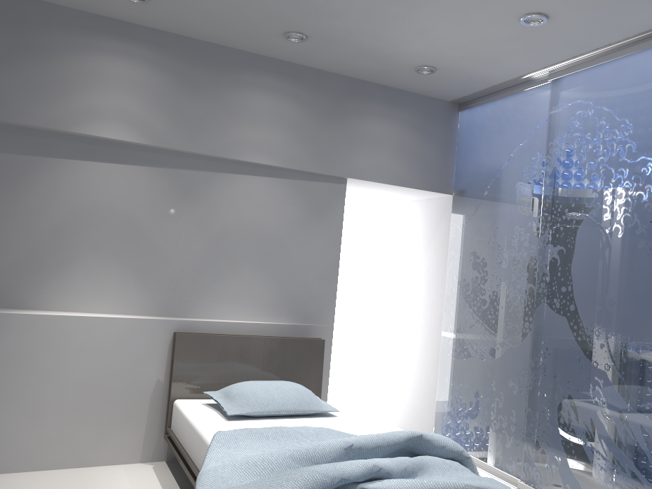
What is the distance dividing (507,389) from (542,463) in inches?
21.0

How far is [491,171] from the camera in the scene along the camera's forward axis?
4.58 meters

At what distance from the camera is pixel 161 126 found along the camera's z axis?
4.01m

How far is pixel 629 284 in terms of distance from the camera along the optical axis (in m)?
3.39

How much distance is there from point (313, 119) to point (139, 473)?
261cm

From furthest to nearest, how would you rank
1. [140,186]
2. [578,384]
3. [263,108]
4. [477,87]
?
[477,87] > [263,108] > [140,186] > [578,384]

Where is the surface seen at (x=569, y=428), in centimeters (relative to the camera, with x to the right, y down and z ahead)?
(143, 108, 366)

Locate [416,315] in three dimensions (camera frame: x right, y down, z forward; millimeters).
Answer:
(779, 611, 5343)

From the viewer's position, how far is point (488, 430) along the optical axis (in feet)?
14.2

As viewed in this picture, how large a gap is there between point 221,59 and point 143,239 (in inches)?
51.6

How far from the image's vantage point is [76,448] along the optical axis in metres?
3.68

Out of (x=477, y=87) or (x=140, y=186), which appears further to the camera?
(x=477, y=87)

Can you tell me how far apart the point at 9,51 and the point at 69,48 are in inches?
13.1

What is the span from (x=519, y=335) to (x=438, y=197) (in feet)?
4.93

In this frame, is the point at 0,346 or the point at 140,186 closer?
the point at 0,346

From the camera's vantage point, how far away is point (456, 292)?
4.82 meters

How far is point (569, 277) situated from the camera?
3.77m

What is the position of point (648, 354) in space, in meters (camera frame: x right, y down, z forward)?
(1.67, 0.57, 3.24)

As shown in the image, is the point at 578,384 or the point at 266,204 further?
the point at 266,204

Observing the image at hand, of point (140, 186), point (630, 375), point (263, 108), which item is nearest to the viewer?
point (630, 375)

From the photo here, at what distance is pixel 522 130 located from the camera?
432cm

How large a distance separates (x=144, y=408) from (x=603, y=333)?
109 inches

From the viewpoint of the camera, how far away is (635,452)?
325cm
